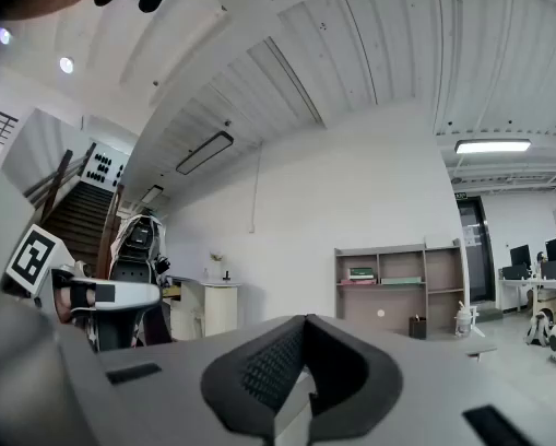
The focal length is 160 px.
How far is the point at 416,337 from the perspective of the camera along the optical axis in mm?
606

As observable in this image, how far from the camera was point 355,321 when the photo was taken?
1.031 meters

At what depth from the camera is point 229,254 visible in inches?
81.32

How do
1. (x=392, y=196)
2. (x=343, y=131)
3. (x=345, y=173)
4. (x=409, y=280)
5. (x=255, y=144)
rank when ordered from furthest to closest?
(x=255, y=144) > (x=343, y=131) > (x=345, y=173) > (x=392, y=196) > (x=409, y=280)

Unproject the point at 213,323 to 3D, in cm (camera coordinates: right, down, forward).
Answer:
(-58.5, 85.1, 127.5)

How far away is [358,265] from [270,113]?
1.957m

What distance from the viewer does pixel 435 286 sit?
2.515 ft

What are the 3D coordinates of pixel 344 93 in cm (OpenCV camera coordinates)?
(66.5, -142.3, 145.5)

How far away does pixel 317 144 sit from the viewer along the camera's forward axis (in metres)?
1.742

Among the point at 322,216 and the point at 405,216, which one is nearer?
the point at 405,216

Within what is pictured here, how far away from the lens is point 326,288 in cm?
124.6

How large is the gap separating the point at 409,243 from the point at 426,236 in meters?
0.139

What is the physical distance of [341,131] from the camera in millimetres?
1605

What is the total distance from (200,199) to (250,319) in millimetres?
2316

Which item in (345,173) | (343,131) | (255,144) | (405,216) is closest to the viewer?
(405,216)

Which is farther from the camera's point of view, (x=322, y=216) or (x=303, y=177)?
(x=303, y=177)

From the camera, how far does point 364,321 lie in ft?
3.254

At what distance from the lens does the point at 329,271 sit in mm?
1268

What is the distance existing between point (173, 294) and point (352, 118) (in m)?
2.820

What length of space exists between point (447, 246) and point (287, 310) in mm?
1372

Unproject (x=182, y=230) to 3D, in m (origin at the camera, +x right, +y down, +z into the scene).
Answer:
(-1.889, 0.120, 3.134)

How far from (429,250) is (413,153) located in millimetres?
855

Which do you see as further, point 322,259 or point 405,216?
point 322,259
